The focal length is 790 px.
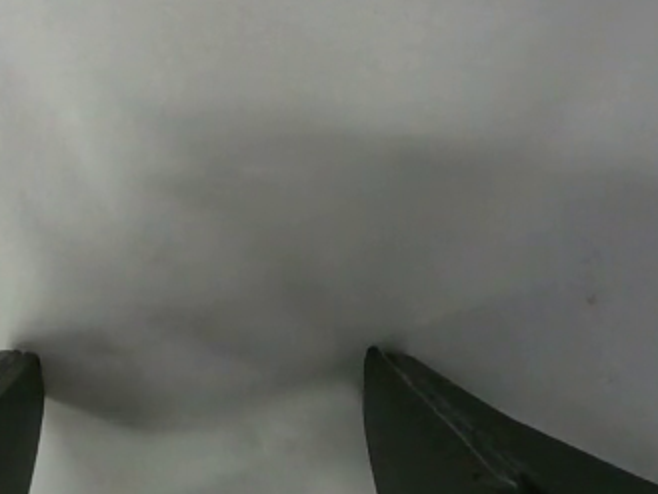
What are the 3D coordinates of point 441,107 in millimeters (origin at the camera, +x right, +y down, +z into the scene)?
(18, -23, 135)

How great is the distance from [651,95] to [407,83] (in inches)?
1.48

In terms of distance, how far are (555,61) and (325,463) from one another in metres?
0.089

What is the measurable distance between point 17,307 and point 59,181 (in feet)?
0.094

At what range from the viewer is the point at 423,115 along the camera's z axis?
135mm

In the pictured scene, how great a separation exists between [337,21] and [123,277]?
0.192 feet

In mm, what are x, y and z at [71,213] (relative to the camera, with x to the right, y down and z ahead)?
(-46, -6, 136)

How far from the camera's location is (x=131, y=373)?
151 mm

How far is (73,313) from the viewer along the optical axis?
14.5 centimetres

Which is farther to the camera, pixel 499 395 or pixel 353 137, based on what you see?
pixel 499 395

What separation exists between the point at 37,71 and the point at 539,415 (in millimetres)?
112

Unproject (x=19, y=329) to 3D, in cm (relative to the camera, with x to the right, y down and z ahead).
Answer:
(-6.0, 1.6, 14.6)

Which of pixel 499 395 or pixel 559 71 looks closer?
pixel 559 71

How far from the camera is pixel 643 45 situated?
13.0cm

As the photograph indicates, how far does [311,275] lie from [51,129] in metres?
0.053

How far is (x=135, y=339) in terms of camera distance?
5.80 inches

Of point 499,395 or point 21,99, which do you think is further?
point 499,395

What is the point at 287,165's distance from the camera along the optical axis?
0.440 ft

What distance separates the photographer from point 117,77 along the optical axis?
0.127m

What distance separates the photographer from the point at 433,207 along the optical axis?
0.142m

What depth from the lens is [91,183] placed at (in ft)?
0.440
